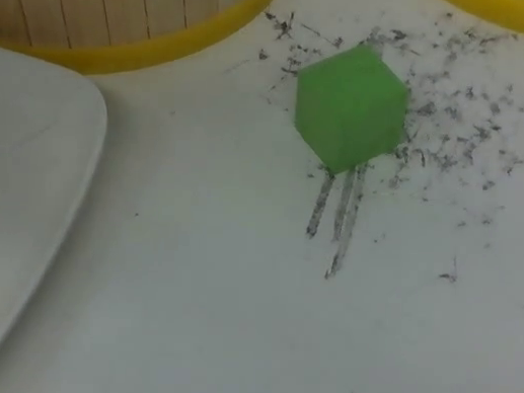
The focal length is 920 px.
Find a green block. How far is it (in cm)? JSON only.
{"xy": [349, 119], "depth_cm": 37.5}
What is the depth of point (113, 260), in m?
0.372
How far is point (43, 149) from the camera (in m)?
0.388
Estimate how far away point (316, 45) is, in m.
0.448
